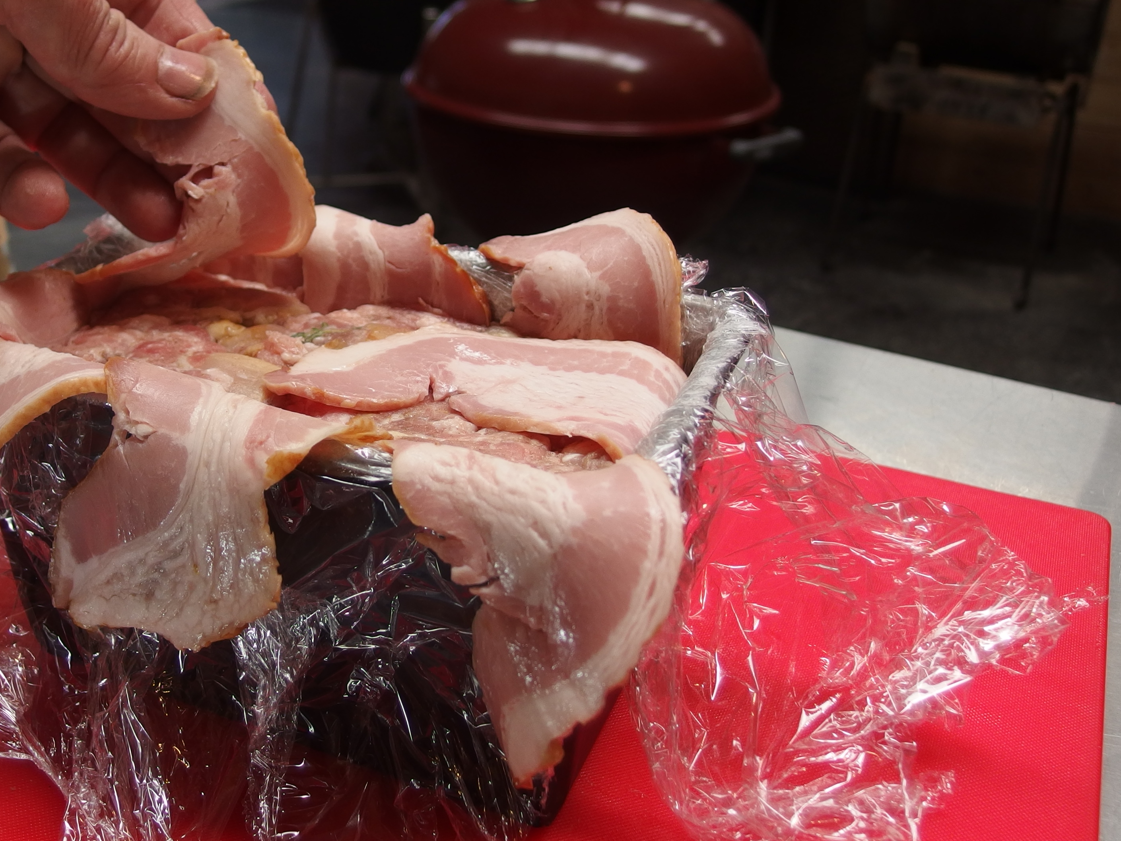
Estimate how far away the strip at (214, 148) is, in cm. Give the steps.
Endpoints: (200, 32), (200, 266)
Physical size ≈ 6.8 cm
Size in pixels = 266 − 32 = 234 px
Focal length ≈ 1280 px
Depth = focal length × physical size / size in pixels = 1280 × 6.8 / 234 = 37.2 cm
